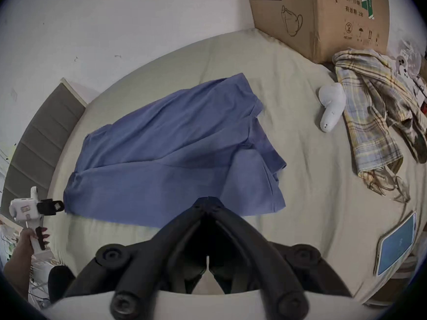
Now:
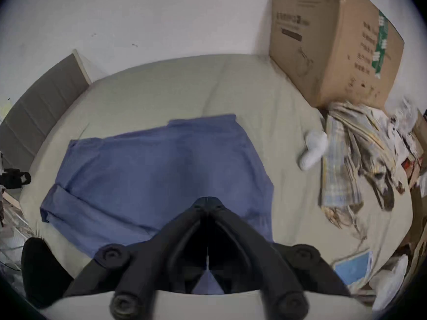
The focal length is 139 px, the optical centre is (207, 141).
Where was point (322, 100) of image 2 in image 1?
[323, 54]
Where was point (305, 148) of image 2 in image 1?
[321, 106]
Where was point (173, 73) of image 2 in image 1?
[161, 70]
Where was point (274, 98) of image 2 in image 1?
[272, 63]
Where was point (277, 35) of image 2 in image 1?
[256, 4]
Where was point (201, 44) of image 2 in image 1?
[183, 34]
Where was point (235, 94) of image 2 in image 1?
[228, 70]
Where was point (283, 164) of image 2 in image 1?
[301, 130]
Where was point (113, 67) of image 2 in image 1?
[104, 83]
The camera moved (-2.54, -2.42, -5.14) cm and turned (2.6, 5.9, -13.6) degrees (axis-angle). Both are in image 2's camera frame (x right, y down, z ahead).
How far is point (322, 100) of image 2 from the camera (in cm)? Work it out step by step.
Same point in image 1: (323, 54)
Lens distortion: too large to triangulate
Estimated depth: about 37.7 cm
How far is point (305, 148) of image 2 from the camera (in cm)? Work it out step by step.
Same point in image 1: (321, 106)
Lens distortion: too large to triangulate
Estimated depth: about 30.0 cm
